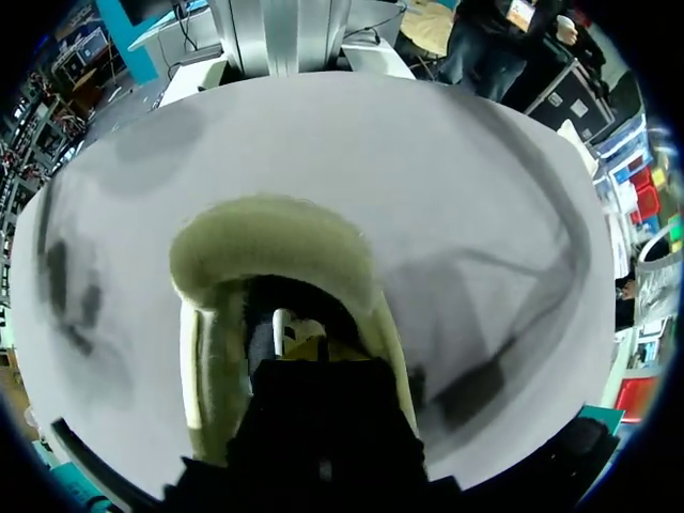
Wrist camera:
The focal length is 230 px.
1. what is the distance from camera to the point at (512, 166) minus the distance to the point at (378, 271)
2 inches
2. Am I right that the point at (413, 286) is closer to the camera than the point at (516, 181), or not? Write 1 for yes and 0 for no.
1
3. Guess how far the point at (429, 362) is from the lens.
6 inches
4. which of the point at (391, 76) and the point at (465, 307) does the camera see from farther away
the point at (391, 76)
5. Let me check the distance from the point at (429, 362) to the point at (465, 307).
2 inches
6. how far apart the point at (413, 286) and the point at (378, 271)
1 inch
